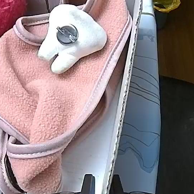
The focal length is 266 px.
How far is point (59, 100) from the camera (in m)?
0.199
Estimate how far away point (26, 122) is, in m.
0.191
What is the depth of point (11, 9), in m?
0.224
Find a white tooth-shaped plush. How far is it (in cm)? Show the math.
Location: (73, 40)
Opposite edges: (43, 59), (91, 16)
Size in the image = sqrt((91 - 43)^2 + (59 - 16)^2) = 64 px
Real size: about 5.4 cm
Distance = focal length * real size / size in the image = 266 * 5.4 / 64 = 22.4 cm
